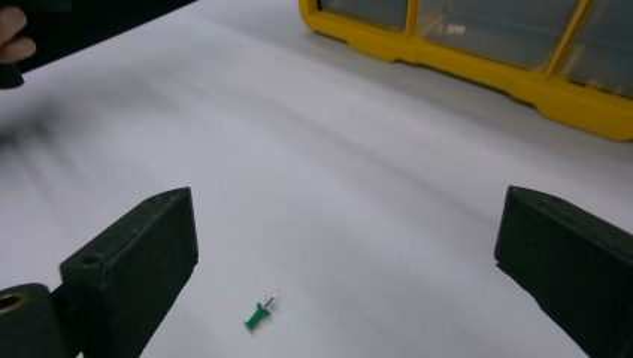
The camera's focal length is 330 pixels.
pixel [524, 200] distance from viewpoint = 0.08 m
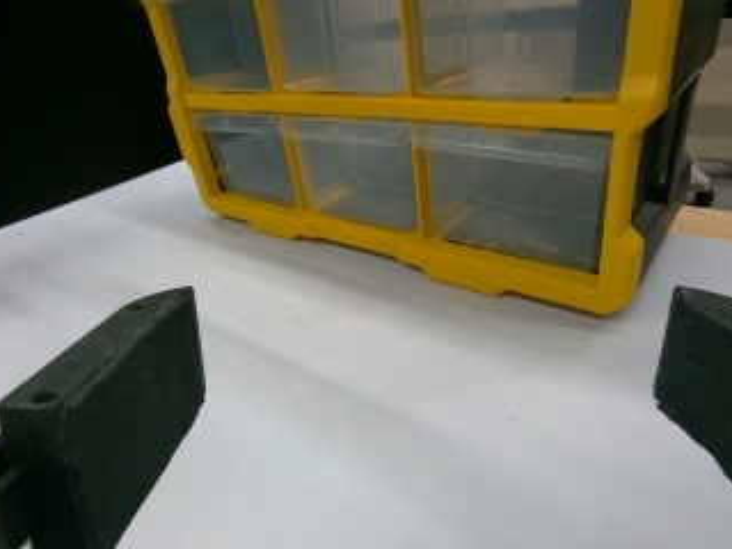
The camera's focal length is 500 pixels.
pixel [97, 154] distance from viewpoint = 1.46 m
